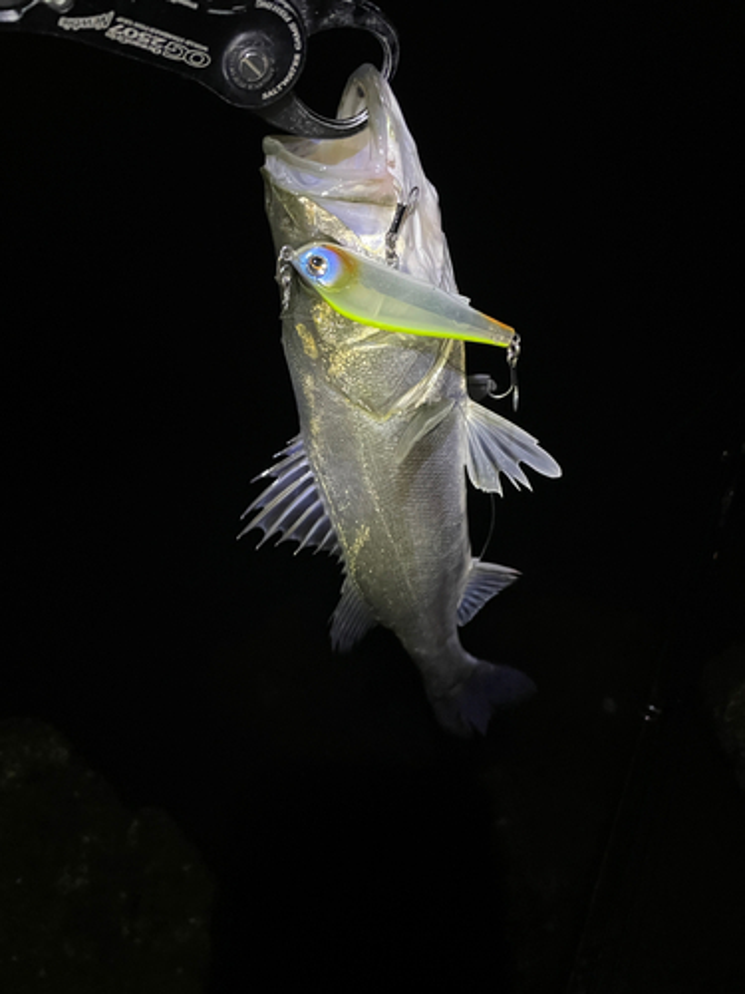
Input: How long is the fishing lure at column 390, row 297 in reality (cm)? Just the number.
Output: 12.2
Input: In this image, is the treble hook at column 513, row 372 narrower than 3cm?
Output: yes
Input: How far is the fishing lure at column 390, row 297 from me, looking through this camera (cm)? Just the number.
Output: 41.3
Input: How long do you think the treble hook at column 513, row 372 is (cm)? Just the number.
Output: 4.0
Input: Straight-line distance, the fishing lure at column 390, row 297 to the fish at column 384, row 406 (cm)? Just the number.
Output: 11.2
